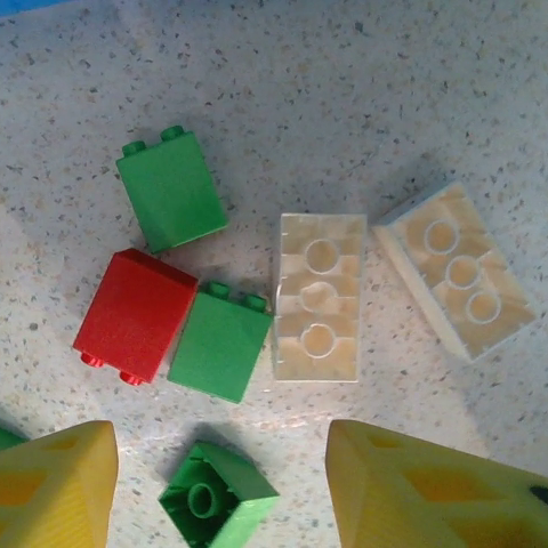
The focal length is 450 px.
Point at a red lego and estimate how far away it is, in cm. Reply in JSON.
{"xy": [143, 299], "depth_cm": 15.7}
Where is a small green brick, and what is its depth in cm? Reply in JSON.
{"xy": [217, 499], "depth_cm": 17.6}
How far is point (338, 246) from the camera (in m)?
0.164
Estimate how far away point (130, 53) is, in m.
0.177
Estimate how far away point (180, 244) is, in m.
0.186
